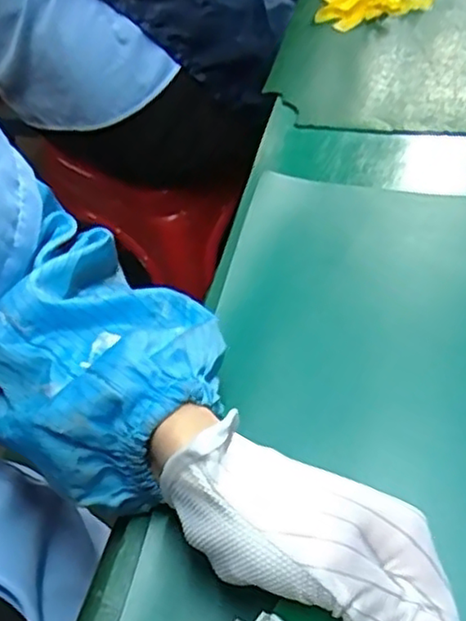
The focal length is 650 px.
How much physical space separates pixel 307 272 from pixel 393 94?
0.190m

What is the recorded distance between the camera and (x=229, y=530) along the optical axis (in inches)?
8.62

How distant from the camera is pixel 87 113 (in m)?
0.786

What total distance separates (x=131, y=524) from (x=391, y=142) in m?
0.315

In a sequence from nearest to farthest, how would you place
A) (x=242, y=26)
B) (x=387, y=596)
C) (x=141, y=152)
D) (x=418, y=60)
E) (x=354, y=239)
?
(x=387, y=596), (x=354, y=239), (x=418, y=60), (x=242, y=26), (x=141, y=152)

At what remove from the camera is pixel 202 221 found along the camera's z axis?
89.9 cm

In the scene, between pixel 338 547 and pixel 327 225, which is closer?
pixel 338 547

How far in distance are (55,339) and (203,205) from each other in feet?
1.976

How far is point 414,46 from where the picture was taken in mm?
537

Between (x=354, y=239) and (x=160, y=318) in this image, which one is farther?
(x=354, y=239)

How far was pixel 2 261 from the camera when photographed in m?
0.320

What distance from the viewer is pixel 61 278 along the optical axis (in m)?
0.327

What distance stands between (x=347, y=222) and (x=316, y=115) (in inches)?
4.71

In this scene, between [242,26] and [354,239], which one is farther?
[242,26]

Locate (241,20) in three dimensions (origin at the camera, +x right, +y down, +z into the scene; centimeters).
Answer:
(1.0, -30.5, 75.2)

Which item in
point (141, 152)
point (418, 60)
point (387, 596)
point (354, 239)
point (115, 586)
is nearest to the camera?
point (387, 596)

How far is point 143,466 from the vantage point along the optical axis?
0.270 metres

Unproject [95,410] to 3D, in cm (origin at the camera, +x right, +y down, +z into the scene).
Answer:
(-5.4, 4.0, 25.8)

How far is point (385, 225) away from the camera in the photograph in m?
0.413

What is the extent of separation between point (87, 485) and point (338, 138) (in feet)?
1.023

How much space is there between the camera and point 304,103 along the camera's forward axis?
505 mm

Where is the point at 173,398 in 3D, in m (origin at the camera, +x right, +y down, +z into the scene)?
(-0.024, 0.036, 0.261)

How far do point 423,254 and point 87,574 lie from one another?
0.284 m
